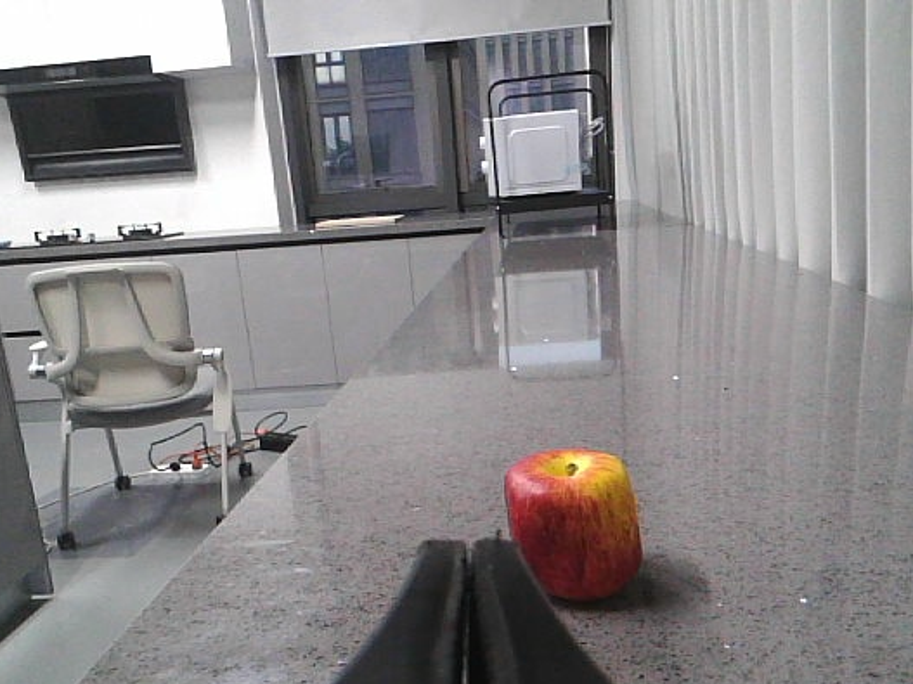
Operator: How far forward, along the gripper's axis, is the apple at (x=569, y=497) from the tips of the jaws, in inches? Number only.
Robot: 10
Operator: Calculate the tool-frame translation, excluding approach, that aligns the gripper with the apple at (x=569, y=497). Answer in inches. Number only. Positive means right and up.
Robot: (+2, -5)
